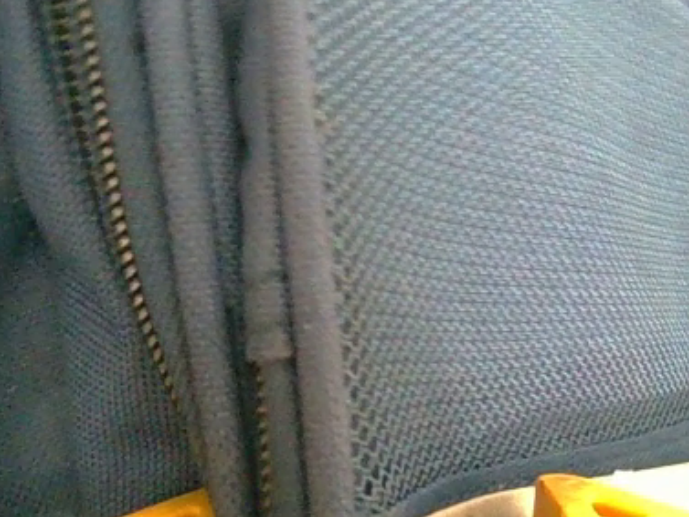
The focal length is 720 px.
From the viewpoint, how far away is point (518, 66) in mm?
101

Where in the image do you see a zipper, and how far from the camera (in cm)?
(81, 128), 8.2 cm

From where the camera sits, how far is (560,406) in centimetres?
10.0

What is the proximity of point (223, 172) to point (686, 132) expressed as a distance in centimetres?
11.4

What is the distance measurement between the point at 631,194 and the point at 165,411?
0.087 m

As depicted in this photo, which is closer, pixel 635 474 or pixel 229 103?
pixel 229 103

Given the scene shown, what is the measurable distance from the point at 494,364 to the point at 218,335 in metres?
0.038

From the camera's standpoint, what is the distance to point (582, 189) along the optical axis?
0.110 metres

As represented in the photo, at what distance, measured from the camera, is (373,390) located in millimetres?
79

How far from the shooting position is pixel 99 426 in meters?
0.088

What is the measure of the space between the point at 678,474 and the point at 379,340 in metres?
0.069

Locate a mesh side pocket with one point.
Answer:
[574, 179]

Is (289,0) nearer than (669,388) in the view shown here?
Yes

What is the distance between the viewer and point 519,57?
0.102 m

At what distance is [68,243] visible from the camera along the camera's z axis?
8.5 centimetres

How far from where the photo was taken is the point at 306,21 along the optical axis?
0.076 meters

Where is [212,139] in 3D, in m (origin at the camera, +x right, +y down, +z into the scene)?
(-0.014, -0.013, 0.076)

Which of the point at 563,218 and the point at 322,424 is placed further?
the point at 563,218

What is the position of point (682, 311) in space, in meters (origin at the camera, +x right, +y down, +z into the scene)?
(0.065, 0.010, 0.133)
